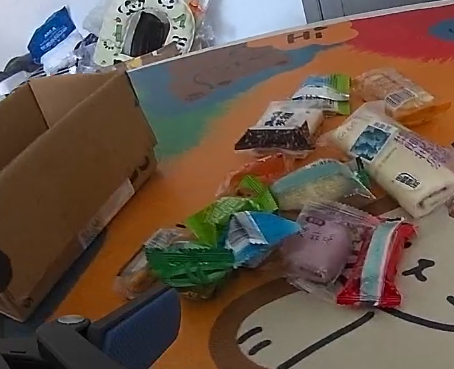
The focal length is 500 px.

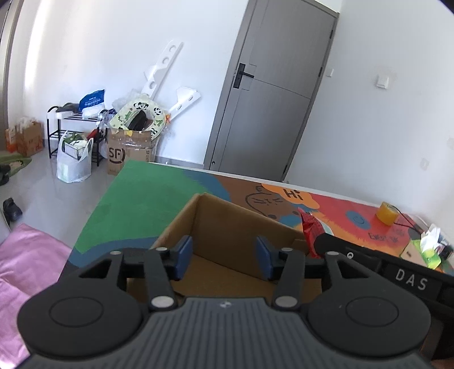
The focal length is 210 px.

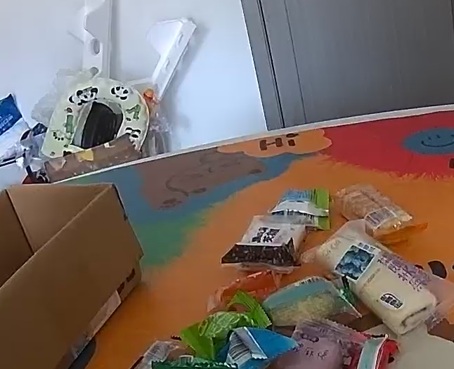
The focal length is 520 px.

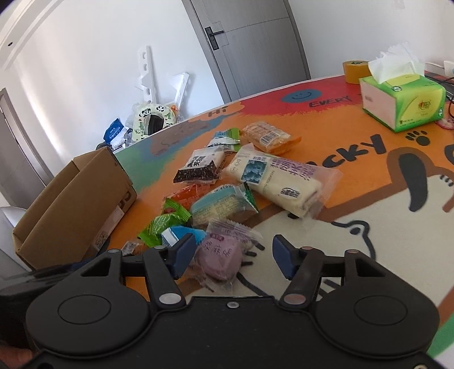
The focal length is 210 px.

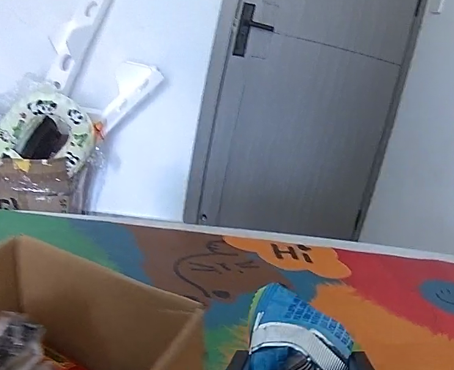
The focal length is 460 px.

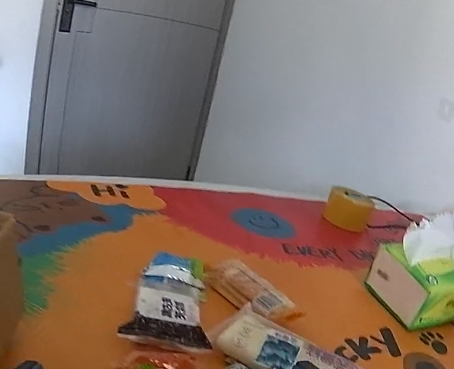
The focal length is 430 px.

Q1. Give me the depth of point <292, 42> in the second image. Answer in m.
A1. 1.477

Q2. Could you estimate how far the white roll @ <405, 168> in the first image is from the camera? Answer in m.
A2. 0.303

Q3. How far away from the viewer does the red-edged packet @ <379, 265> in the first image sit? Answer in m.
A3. 0.257

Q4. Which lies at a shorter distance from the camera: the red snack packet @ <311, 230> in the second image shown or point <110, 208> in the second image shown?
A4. red snack packet @ <311, 230> in the second image shown

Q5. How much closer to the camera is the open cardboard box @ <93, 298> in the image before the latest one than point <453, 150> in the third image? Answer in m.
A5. 0.304

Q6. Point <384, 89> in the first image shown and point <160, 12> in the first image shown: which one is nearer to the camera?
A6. point <384, 89> in the first image shown

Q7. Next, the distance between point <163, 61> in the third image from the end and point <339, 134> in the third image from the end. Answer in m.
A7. 1.837

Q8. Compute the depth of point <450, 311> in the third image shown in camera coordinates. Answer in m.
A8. 0.348

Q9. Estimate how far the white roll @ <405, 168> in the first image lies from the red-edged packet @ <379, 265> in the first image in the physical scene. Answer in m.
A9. 0.078

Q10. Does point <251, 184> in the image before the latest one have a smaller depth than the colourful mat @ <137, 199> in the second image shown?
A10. No

